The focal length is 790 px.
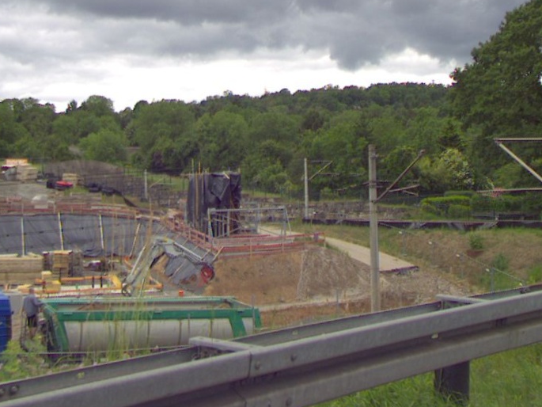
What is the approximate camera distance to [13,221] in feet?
225

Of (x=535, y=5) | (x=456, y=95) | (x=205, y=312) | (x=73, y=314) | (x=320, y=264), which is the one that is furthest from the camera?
(x=456, y=95)

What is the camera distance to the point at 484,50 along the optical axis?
71.2m

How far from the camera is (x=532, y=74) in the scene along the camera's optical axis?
64.8 m

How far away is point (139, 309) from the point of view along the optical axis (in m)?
27.1

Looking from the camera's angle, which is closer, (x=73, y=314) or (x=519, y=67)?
(x=73, y=314)

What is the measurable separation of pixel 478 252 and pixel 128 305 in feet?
106

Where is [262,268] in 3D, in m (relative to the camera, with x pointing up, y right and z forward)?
(-4.00, -0.65, 50.65)

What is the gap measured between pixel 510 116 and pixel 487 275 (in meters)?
19.7

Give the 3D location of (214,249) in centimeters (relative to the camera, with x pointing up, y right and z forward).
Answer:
(-287, -384, 5217)

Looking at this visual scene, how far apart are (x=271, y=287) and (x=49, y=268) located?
1845cm

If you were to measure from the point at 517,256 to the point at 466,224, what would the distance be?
913 cm

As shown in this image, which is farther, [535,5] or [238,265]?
[535,5]

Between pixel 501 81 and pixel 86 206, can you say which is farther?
pixel 86 206

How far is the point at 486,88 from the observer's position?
69460 mm

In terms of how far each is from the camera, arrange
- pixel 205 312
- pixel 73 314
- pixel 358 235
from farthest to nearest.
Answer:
pixel 358 235 → pixel 205 312 → pixel 73 314

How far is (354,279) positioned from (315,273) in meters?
2.63

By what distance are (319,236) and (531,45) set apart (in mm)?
24671

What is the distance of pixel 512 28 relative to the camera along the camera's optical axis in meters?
74.0

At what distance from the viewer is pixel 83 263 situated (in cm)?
5602

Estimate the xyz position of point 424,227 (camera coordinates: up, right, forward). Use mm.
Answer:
(-1734, 11681, 62637)

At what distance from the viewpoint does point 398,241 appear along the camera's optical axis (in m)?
61.7

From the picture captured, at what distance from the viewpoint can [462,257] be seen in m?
56.3
